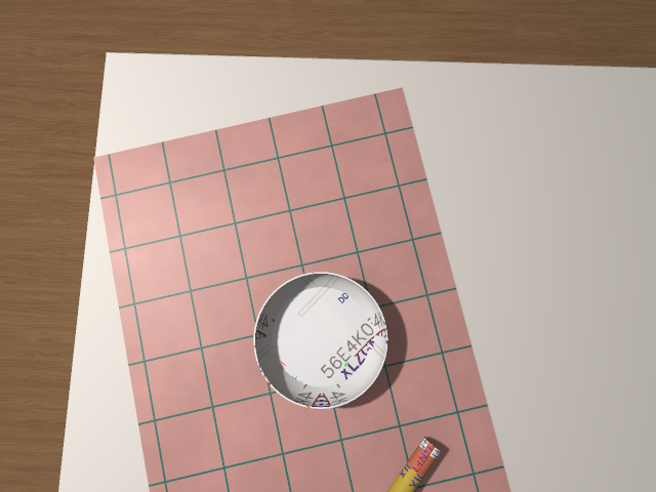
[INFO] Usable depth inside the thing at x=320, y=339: 2.7 centimetres
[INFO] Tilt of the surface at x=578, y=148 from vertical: 90°
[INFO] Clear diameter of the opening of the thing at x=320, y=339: 11.7 centimetres
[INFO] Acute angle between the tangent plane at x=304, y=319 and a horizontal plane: 0°
